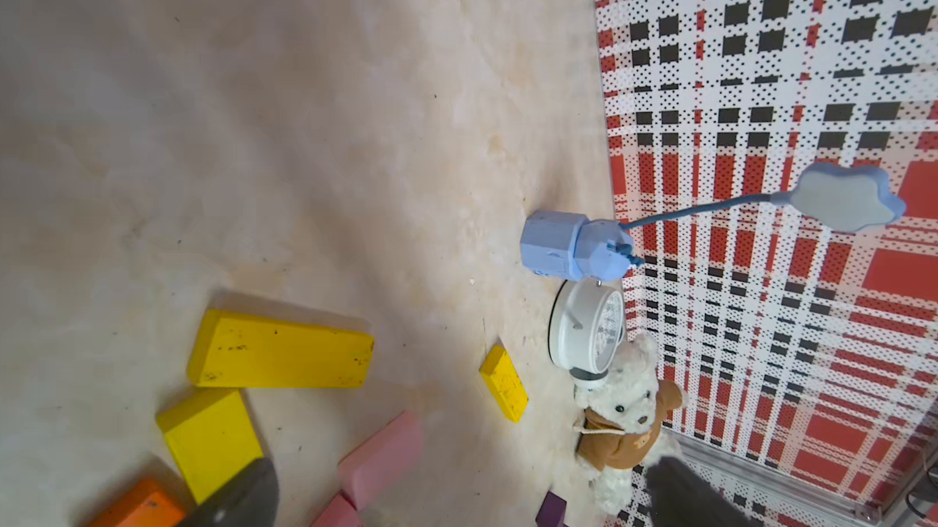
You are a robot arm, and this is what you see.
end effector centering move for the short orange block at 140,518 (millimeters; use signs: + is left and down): (129, 67)
